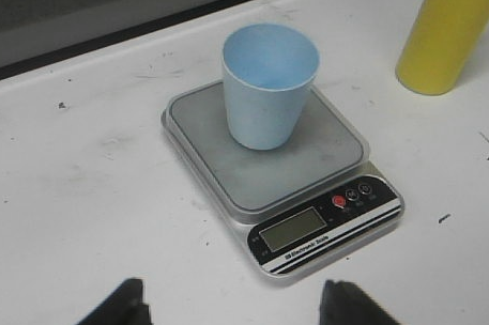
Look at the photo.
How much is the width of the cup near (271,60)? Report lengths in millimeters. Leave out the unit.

65

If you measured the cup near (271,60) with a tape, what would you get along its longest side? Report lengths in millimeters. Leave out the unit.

99

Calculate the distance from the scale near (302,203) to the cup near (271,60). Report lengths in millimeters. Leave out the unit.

122

